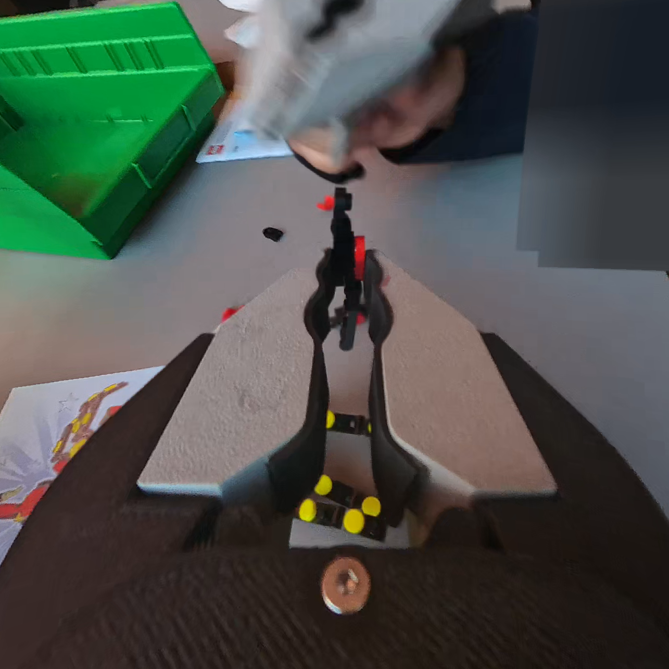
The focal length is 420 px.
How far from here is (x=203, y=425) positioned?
3.03 inches

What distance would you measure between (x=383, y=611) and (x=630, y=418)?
0.192m

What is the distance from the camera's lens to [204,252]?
308mm

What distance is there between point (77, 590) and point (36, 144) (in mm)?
542

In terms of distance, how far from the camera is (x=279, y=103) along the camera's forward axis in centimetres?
10.5

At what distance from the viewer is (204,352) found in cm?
9.2

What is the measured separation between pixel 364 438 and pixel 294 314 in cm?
12.8

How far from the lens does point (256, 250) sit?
11.76 inches

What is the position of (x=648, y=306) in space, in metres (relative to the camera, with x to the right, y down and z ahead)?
(0.168, -0.016, 0.216)

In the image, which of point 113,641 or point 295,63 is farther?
point 295,63

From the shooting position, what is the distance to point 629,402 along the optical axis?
19.6cm

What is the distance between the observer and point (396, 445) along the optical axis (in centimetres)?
7.2

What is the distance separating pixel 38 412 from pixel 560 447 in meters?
0.287

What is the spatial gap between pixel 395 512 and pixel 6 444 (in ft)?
0.729

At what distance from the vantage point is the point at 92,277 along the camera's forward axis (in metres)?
0.318

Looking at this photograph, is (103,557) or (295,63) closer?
(103,557)

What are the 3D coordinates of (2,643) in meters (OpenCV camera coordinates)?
(-0.038, 0.035, 0.054)

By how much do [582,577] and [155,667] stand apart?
5.1 centimetres

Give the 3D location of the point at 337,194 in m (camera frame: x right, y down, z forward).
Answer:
(0.001, -0.046, 0.130)

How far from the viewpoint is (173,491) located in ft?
0.223
